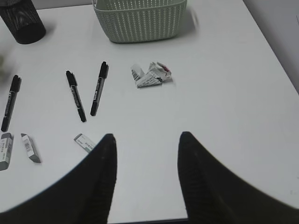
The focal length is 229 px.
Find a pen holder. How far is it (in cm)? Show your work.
Location: (21, 18)
Edges: (7, 26), (36, 11)
Size in the image = √((36 − 7)² + (26 − 11)²) = 33 px
Physical size ≈ 7.6 cm
Depth = focal length × physical size ÷ size in the image = 229 × 7.6 ÷ 33 = 52.7 cm
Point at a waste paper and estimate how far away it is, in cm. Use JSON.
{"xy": [150, 74], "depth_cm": 43.8}
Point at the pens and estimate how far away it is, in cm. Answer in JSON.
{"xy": [75, 96], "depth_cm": 43.3}
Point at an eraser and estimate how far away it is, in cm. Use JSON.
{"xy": [86, 143], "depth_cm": 36.6}
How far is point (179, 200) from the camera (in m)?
0.313
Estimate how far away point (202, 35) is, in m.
0.528
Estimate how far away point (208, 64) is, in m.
0.469
